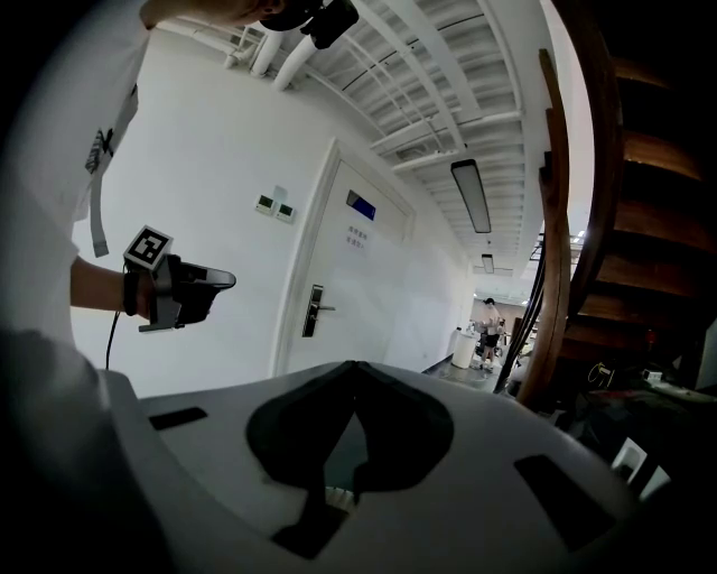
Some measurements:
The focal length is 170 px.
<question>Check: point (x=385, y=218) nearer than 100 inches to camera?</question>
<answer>Yes.</answer>
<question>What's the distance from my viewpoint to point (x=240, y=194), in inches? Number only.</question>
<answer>25.6</answer>
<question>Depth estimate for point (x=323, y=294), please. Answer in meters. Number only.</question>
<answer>1.047</answer>
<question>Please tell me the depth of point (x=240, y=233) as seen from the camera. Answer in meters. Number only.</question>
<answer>0.683</answer>
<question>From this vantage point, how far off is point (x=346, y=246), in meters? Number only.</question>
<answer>1.126</answer>
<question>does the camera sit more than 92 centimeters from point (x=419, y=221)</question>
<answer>Yes.</answer>
